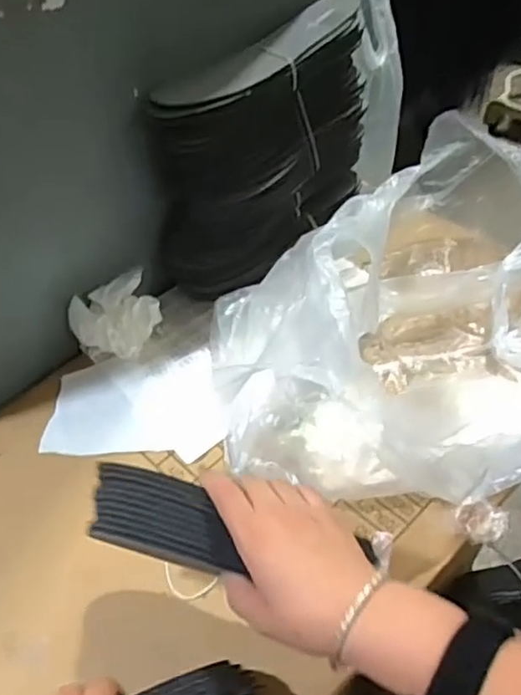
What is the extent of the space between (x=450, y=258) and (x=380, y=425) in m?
0.37

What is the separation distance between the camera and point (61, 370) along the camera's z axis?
69.8cm

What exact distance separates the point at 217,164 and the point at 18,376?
302 mm

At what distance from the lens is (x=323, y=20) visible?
680 millimetres

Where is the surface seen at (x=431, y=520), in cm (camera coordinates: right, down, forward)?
(14.5, 14.7, 54.3)

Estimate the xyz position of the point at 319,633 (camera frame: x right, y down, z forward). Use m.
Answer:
(0.032, 0.154, 0.341)

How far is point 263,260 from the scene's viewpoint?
2.398ft

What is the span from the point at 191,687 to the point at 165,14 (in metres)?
0.56

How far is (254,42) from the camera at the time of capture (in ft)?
2.23

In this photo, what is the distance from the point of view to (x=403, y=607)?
326 millimetres

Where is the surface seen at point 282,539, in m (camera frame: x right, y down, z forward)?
(0.013, 0.111, 0.368)

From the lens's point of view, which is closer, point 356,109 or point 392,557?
point 392,557

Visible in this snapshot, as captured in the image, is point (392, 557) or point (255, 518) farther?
point (392, 557)

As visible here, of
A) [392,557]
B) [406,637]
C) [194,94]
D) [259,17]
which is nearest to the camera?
[406,637]

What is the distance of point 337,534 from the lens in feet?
1.25

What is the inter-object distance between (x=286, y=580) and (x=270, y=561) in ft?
0.04

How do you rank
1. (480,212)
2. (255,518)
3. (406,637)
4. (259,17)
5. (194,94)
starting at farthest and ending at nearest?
(480,212) → (259,17) → (194,94) → (255,518) → (406,637)

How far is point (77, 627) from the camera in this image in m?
0.51

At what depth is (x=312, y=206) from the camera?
764 millimetres

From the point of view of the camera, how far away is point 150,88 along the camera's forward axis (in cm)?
61.9

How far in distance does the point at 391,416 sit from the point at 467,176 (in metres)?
0.41

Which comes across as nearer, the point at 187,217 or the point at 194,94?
the point at 194,94

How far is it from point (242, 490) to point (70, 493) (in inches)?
9.97
